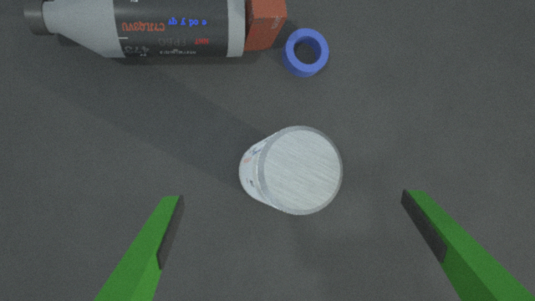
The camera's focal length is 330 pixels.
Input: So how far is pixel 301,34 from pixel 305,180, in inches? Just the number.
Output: 7.5
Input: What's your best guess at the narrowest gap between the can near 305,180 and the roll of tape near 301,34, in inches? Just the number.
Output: 3.1
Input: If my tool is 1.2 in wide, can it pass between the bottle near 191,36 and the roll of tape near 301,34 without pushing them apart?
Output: yep
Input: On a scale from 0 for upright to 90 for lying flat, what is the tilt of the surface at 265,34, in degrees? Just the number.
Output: 0
